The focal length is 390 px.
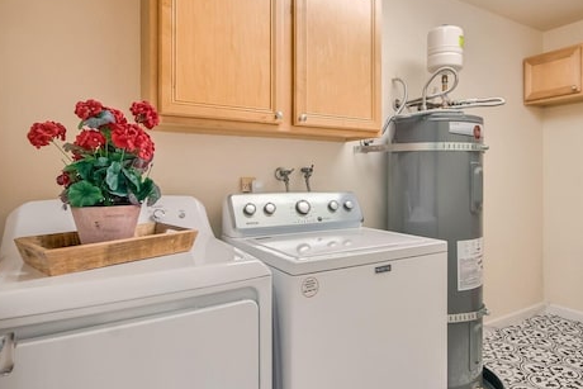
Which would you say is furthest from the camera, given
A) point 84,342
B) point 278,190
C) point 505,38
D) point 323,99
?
point 505,38

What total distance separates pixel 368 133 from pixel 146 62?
1056 mm

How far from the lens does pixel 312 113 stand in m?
1.76

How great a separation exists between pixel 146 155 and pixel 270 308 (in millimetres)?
569

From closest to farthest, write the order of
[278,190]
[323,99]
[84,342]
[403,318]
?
[84,342], [403,318], [323,99], [278,190]

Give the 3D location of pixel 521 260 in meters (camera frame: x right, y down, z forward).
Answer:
(1.94, 0.55, 3.16)

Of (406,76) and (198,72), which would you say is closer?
(198,72)

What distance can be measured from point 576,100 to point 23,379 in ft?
12.1

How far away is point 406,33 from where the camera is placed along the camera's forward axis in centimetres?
251

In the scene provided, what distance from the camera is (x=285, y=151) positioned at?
2132mm

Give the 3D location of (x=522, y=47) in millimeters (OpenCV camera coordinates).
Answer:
(1970, -1251, 3095)

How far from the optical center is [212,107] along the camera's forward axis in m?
1.55

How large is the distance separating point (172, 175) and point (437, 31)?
1.69 metres

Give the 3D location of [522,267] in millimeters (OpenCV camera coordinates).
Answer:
(1956, 619, 3169)

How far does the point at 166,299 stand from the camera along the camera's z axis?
1037 millimetres

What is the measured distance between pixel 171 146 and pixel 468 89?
2.16 meters

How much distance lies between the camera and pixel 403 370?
1.47 metres

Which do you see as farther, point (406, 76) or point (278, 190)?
point (406, 76)

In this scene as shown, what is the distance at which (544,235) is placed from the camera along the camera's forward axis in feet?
10.9

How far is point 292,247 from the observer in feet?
4.90

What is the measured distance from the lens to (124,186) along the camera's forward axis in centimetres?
114

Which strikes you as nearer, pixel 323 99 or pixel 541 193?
pixel 323 99

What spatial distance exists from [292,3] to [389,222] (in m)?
1.27
